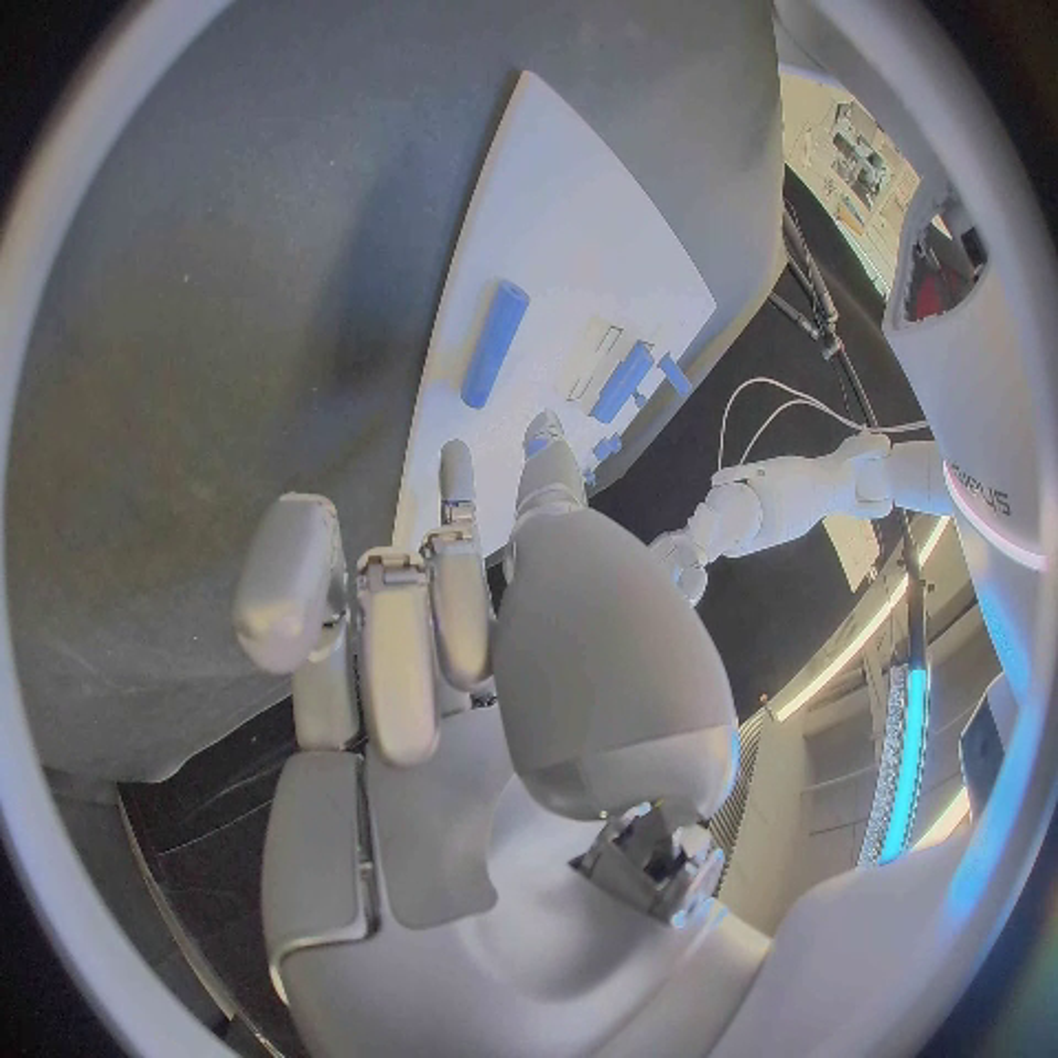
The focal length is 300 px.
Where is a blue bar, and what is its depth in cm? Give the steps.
Position in the image: (508, 307)
Opposite edges: (469, 403), (516, 287)
Size in pixels = √((516 − 469)² + (403 − 287)²) = 125 px
True size ≈ 4.7 cm
Depth = focal length × true size ÷ size in pixels = 300 × 4.7 ÷ 125 = 11.3 cm
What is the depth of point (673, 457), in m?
0.819
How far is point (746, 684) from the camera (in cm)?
92.2
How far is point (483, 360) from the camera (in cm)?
12.0
